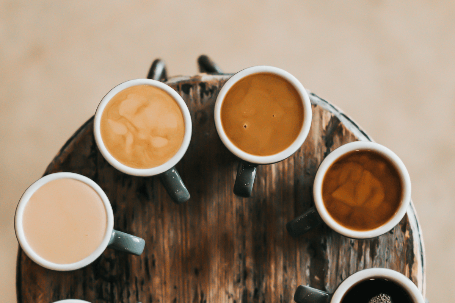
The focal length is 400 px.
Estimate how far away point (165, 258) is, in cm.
36.8
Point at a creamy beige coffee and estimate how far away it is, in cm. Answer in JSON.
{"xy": [142, 127], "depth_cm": 35.4}
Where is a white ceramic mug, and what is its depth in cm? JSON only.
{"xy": [250, 158], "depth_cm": 33.3}
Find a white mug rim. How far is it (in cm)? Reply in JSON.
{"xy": [21, 230], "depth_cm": 33.7}
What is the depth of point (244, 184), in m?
0.34
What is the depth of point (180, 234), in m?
0.37
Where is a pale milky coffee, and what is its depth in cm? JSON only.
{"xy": [64, 221], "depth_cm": 34.4}
